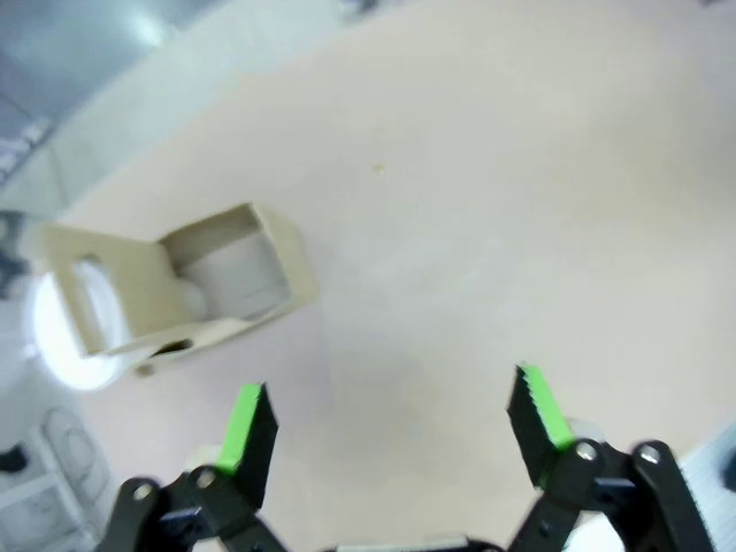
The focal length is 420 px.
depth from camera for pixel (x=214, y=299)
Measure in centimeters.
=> About 40.4 centimeters.
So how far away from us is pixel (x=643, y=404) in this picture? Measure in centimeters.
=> About 35.3 centimeters.
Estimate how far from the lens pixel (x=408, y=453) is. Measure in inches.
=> About 14.8 inches.
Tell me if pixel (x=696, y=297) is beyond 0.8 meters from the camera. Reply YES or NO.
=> NO.
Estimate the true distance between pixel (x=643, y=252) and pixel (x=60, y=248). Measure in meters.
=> About 0.487 meters.
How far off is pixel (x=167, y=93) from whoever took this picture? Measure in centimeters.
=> About 136.7 centimeters.
